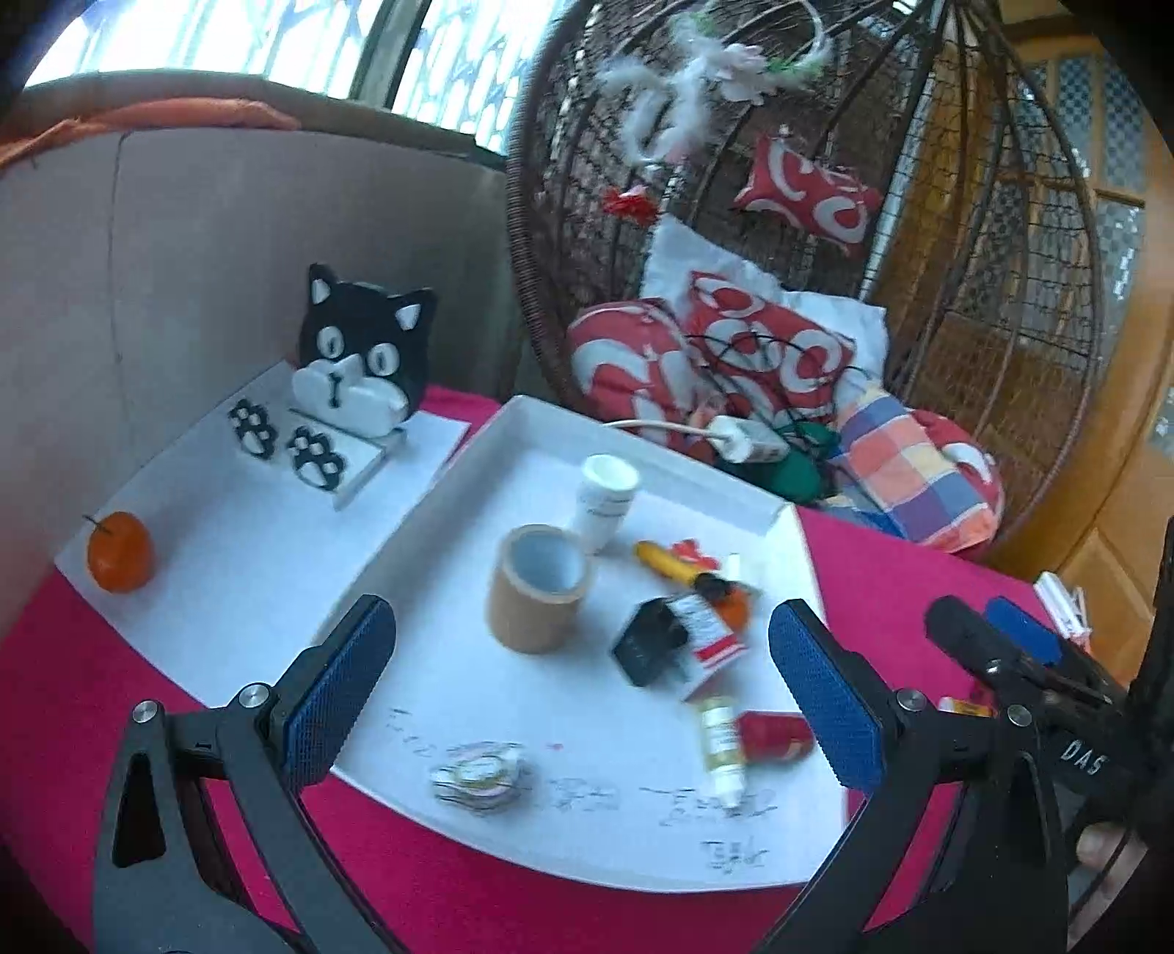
If you cut out the bottle located at (723, 753) and the tape roll and pasted them in a row reversing their left-to-right order, which would be leftmost, the bottle located at (723, 753) or the tape roll?
the bottle
If someone named the wrong side of the tape roll for the bottle located at (723, 753) from the camera's view, which side would a correction say: left or right?
right
